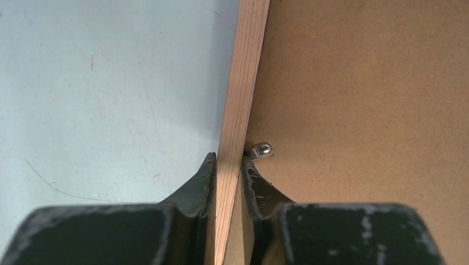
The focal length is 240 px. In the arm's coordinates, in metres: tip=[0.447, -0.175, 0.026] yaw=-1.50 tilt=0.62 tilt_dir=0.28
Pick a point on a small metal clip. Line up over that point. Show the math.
Small metal clip: pixel (261, 151)
Where the gripper would land: (235, 155)
Gap right in the image ≈ 0.016 m
Gap up in the image ≈ 0.006 m
Image right, in the arm's axes = (cos(yaw), sin(yaw)) = (cos(-1.50), sin(-1.50)) = (0.071, -0.997)
Image up, in the arm's axes = (-sin(yaw), cos(yaw)) = (0.997, 0.071)
Move = gap right × image right + gap up × image up = 0.016 × (0.071, -0.997) + 0.006 × (0.997, 0.071) = (0.007, -0.016) m
Target = tip + move = (0.447, -0.175) + (0.007, -0.016) = (0.454, -0.191) m
Distance to move = √(0.007² + (-0.016)²) = 0.017 m
Lined up already (within 0.02 m)? 0.017 < 0.02, so yes
